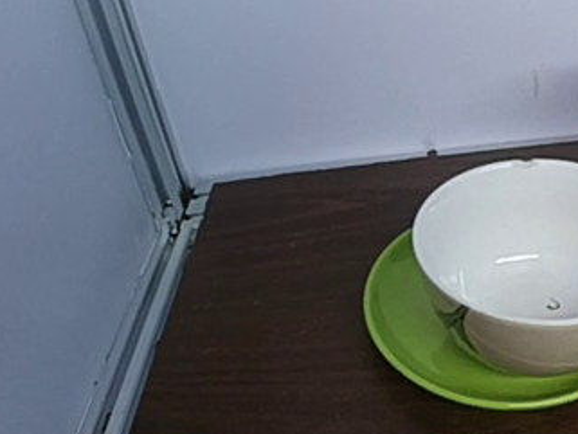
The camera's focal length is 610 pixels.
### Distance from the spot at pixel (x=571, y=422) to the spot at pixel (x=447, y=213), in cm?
11.6

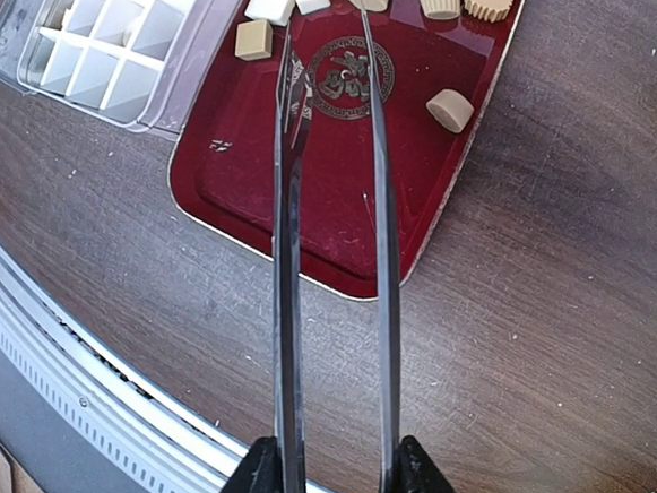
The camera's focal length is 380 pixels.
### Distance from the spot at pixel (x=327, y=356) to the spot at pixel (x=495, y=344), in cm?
10.7

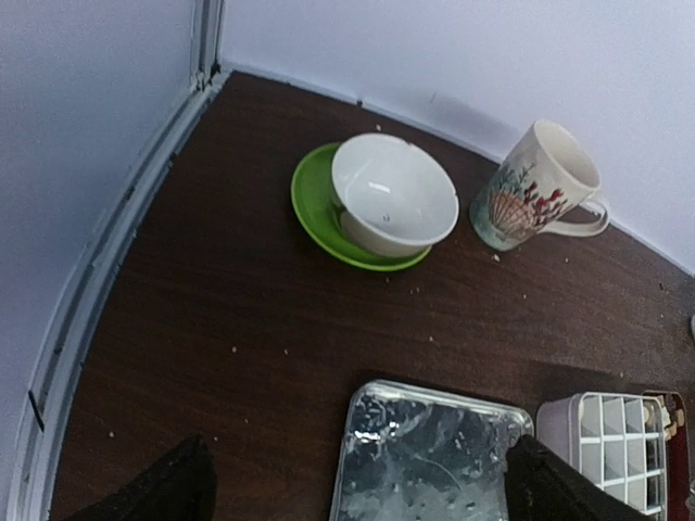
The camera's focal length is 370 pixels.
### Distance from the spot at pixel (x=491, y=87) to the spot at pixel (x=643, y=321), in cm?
43.7

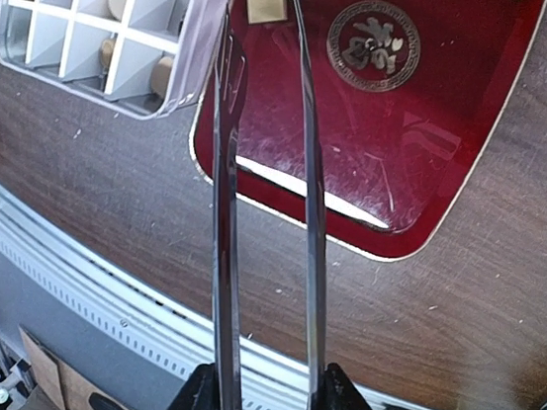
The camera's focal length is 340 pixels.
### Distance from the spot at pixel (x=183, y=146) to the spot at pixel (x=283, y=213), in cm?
9.0

